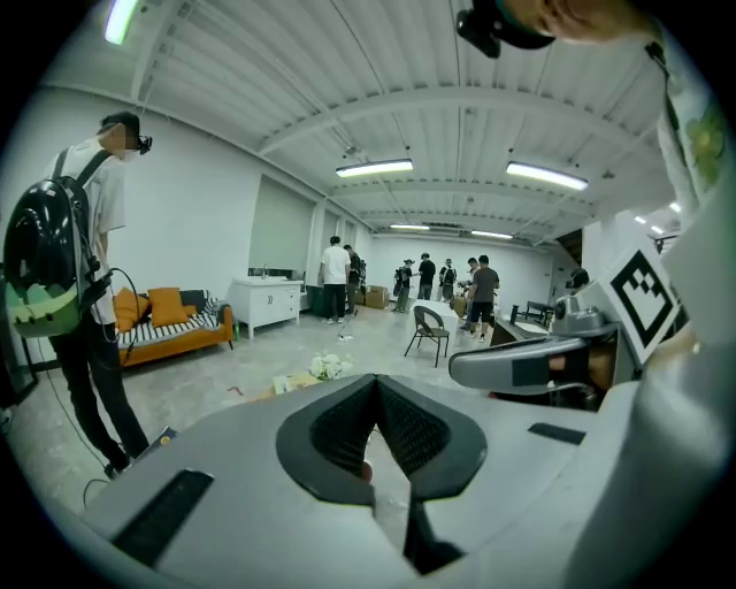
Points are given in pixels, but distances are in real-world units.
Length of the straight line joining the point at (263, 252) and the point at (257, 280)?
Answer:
roughly 0.74 metres
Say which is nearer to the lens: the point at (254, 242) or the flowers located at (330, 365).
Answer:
the flowers located at (330, 365)
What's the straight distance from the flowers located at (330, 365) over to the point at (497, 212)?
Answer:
roughly 4.64 metres
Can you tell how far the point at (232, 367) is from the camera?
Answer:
roughly 1.38 metres
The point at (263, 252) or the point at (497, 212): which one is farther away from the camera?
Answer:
the point at (497, 212)
